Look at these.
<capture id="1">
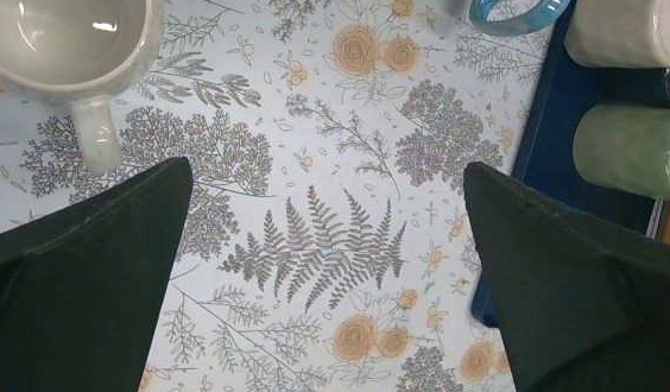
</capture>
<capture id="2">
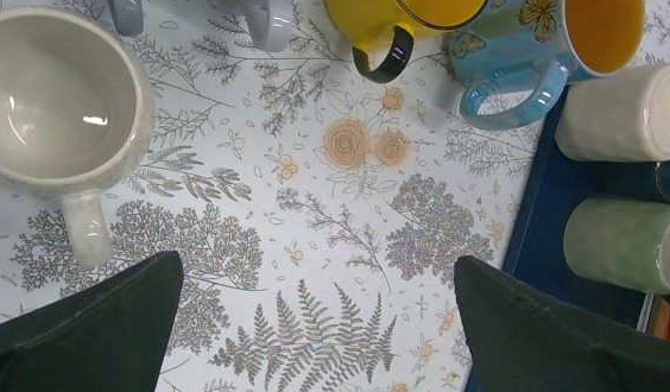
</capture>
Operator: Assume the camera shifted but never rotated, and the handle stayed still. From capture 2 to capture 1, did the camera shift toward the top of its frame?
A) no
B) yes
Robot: A)
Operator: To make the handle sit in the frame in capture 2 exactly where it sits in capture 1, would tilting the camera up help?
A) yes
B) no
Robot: B)
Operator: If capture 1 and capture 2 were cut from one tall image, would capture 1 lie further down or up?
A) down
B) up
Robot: A)
